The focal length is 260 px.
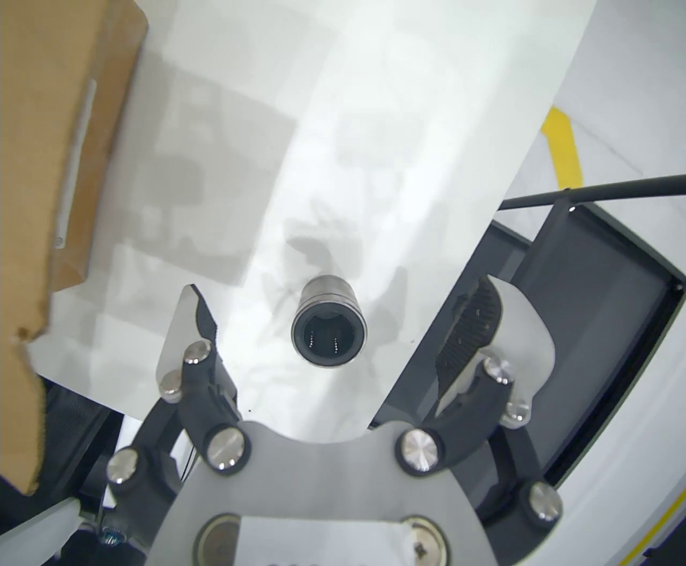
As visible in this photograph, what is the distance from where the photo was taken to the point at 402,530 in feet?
0.15

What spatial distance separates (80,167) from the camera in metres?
0.18

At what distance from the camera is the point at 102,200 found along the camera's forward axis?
8.31 inches

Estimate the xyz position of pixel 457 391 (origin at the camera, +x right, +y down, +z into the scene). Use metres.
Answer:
(0.038, 0.036, 0.079)

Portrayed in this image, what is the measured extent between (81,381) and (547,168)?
1240 millimetres

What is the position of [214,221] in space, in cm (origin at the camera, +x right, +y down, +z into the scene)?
(-10.5, -4.7, 21.9)

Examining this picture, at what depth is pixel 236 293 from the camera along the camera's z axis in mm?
235

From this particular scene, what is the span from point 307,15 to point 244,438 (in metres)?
0.27

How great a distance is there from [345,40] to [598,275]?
621 mm

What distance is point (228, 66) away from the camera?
0.628ft

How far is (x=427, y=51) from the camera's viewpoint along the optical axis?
193 mm

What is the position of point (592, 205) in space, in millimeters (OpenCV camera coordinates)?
(468, -130, 429)

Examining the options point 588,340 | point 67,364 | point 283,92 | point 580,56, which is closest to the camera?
point 283,92

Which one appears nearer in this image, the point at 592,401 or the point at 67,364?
the point at 67,364

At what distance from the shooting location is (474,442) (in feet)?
0.21

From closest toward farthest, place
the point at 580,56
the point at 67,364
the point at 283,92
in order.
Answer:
1. the point at 283,92
2. the point at 67,364
3. the point at 580,56

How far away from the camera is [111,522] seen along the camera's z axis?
0.56 metres

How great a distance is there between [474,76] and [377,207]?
0.442 ft

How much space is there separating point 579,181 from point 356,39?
1066 mm

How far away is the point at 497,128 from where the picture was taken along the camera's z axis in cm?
20.9

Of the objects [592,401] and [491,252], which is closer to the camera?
[592,401]

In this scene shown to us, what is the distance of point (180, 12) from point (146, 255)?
201 millimetres

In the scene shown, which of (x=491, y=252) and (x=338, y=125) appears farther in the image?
(x=491, y=252)
